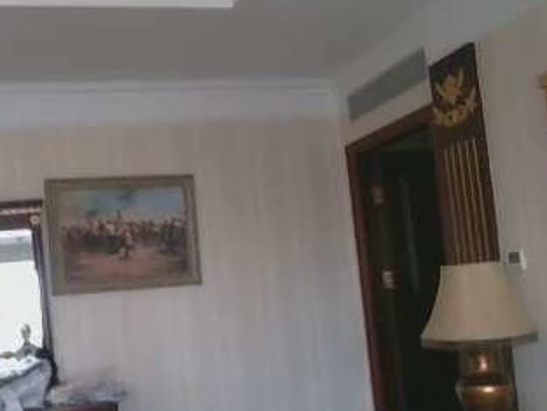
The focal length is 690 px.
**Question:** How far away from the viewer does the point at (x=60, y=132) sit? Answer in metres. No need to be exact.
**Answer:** Looks like 3.6 m.

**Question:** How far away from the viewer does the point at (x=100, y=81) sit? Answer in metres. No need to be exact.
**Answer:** Looks like 3.7 m.

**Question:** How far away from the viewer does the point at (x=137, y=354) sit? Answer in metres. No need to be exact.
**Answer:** Looks like 3.6 m.

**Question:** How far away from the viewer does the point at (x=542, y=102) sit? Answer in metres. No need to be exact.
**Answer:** Looks like 2.8 m.

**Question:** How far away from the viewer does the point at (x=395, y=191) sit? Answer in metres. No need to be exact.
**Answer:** Looks like 4.2 m.

